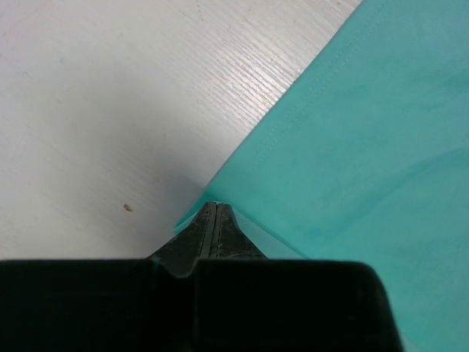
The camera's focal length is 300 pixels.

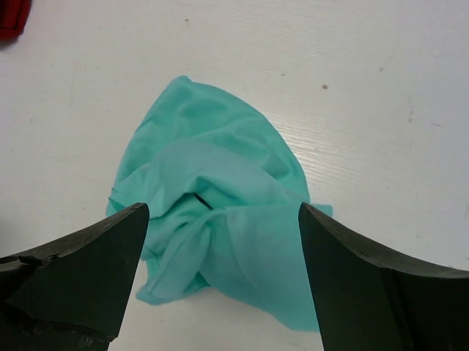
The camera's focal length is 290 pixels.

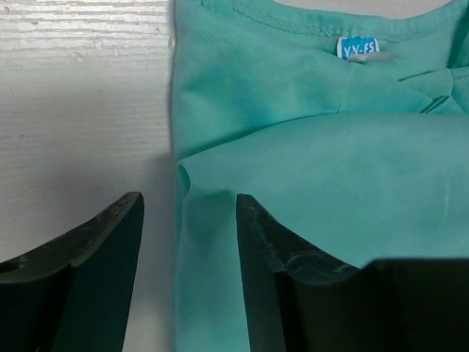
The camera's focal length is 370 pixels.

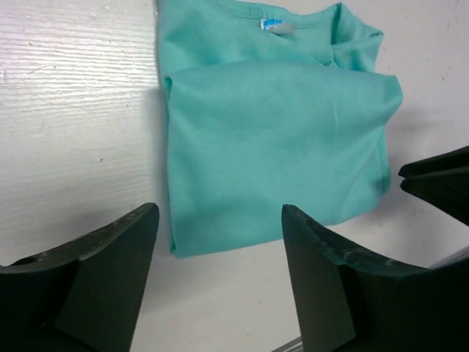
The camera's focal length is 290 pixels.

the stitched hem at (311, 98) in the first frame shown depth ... 20.2 cm
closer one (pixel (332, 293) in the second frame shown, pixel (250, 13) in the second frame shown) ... Pixel (332, 293) in the second frame shown
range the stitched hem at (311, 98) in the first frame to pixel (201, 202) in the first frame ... 10.4 cm
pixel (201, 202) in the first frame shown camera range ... 21.2 cm
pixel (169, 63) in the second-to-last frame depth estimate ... 18.1 cm
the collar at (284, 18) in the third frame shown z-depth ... 19.5 cm
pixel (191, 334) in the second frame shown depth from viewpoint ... 36.4 cm
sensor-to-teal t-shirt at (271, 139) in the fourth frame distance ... 24.6 cm
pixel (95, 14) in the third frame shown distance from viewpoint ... 16.1 cm
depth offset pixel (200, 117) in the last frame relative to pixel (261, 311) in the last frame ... -10.2 cm
